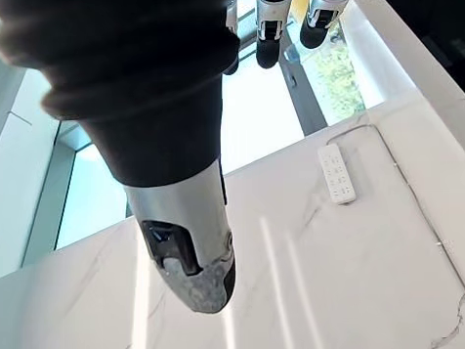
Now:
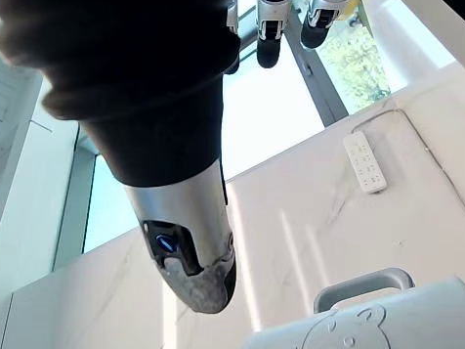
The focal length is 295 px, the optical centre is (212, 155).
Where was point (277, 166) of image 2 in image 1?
[255, 173]
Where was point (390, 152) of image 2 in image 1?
[362, 165]
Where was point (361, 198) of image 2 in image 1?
[332, 208]
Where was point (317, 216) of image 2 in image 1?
[289, 224]
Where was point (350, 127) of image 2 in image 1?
[326, 139]
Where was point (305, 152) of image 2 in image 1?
[282, 161]
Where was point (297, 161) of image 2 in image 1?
[274, 169]
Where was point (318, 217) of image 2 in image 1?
[291, 225]
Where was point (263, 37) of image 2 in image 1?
on the gripper
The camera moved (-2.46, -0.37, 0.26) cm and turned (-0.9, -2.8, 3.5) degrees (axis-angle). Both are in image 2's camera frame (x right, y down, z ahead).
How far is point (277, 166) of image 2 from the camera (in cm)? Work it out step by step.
In image 1: (255, 173)
Lens distortion: small
Corrected for the turn = (255, 173) rotated by (0.9, 2.8, -3.5) degrees = (271, 165)
Shift in x = 271 − 277 = -6 px, too small to triangulate
Depth ≈ 113.1 cm
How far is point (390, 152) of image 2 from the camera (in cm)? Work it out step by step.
In image 1: (362, 165)
Lens distortion: small
Corrected for the turn = (362, 165) rotated by (0.9, 2.8, -3.5) degrees = (381, 151)
Shift in x = 381 − 390 = -9 px, too small to triangulate
Depth ≈ 87.3 cm
